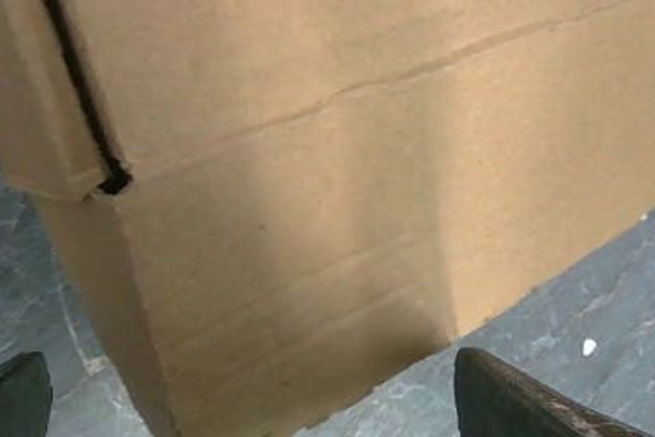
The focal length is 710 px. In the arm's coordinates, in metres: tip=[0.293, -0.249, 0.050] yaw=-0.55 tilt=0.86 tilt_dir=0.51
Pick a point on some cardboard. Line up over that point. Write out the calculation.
Cardboard: pixel (321, 95)
Where the gripper would land: (241, 367)
Error right in the image ≈ -0.005 m (measured in the arm's xy plane; from this camera angle, the point appears right of the landing spot)
Error up in the image ≈ 0.052 m
Image right, in the arm's axes = (cos(yaw), sin(yaw)) = (cos(-0.55), sin(-0.55)) = (0.853, -0.523)
Image up, in the arm's axes = (-sin(yaw), cos(yaw)) = (0.523, 0.853)
Move = error right × image right + error up × image up = -0.005 × (0.853, -0.523) + 0.052 × (0.523, 0.853) = (0.023, 0.047) m
Target = tip + move = (0.293, -0.249) + (0.023, 0.047) = (0.316, -0.202) m
Length of the move = √(0.023² + 0.047²) = 0.052 m
Lined up before the move (within 0.02 m)? 0.052 ≥ 0.02, so no
